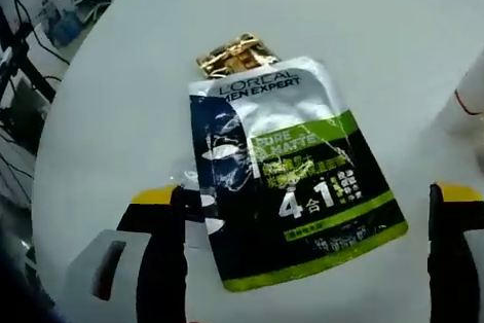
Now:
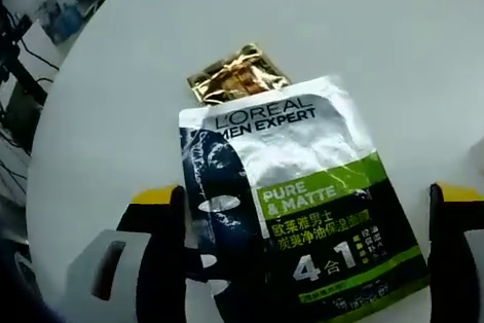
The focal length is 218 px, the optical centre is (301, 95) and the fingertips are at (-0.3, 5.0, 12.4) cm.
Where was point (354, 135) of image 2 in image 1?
[331, 97]
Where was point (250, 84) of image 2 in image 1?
[248, 62]
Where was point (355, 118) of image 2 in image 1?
[332, 85]
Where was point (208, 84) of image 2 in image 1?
[213, 63]
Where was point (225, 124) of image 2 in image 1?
[227, 91]
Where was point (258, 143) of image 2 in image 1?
[253, 103]
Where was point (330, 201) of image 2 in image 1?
[310, 147]
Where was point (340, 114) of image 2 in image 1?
[320, 82]
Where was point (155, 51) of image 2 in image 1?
[164, 41]
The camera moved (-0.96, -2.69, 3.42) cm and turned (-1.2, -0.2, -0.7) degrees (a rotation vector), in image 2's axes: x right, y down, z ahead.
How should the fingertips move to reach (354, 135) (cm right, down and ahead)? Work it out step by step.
In image 1: (331, 97)
Lens distortion: small
Without the rotation = (331, 97) rotated by (1.2, 0.2, 0.7) degrees = (332, 93)
Shift in y = 93 - 135 = -42 px
Pixels from centre = 93 - 95 = -2 px
Depth = (focal length · move down - pixels from centre · move ahead) / shift = (218 · (-2.69) - (-2) · 3.42) / (-42) = (-586.42 - (-6.84)) / (-42) = -579.58 / (-42) = 13.8 cm
Right of the camera = (x - centre x) · depth / focal length = (354 - 301) · 13.8 / 218 = 3.4 cm
Down from the camera = (y - centre y) · depth / focal length = (135 - 95) · 13.8 / 218 = 2.5 cm
Offset = (right, down, depth) - fingertips = (3.4, 2.5, 13.8) - (-0.3, 5.0, 12.4) = (3.7, -2.5, 1.4) cm
If I closed now, would that point be between the fingertips? no
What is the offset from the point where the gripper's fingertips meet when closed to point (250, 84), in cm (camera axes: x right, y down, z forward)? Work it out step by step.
In image 1: (248, 62)
Lens distortion: small
Without the rotation = (248, 62) rotated by (1.2, 0.2, 0.7) degrees = (249, 57)
Shift in y = 57 - 84 = -27 px
Pixels from centre = 57 - 95 = -38 px
Depth = (focal length · move down - pixels from centre · move ahead) / shift = (218 · (-2.69) - (-38) · 3.42) / (-27) = (-586.42 - (-129.96)) / (-27) = -456.46 / (-27) = 16.9 cm
Right of the camera = (x - centre x) · depth / focal length = (250 - 301) · 16.9 / 218 = -4.0 cm
Down from the camera = (y - centre y) · depth / focal length = (84 - 95) · 16.9 / 218 = -0.9 cm
Offset = (right, down, depth) - fingertips = (-4.0, -0.9, 16.9) - (-0.3, 5.0, 12.4) = (-3.7, -5.9, 4.5) cm
If I closed now, would that point be between the fingertips? no
